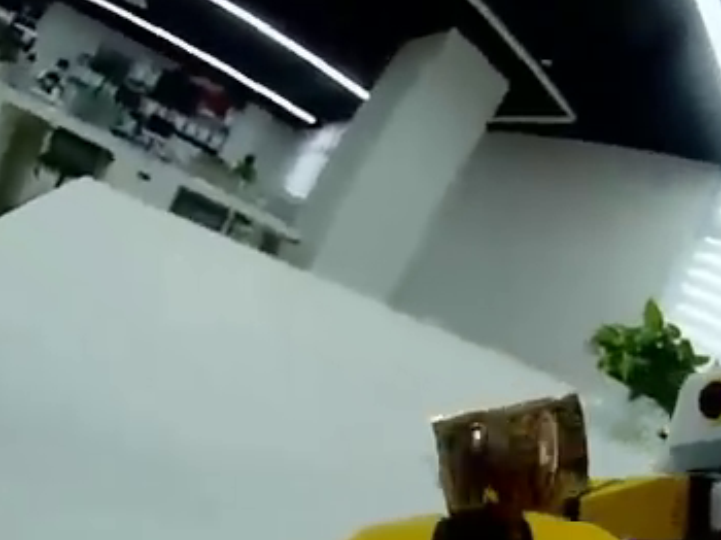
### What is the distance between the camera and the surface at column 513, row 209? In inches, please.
It's 136.3 inches away.

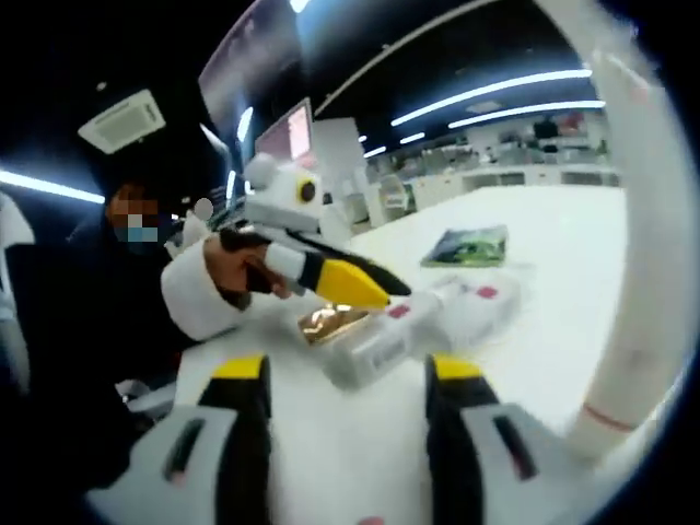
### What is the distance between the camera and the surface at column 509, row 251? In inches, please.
It's 10.2 inches away.

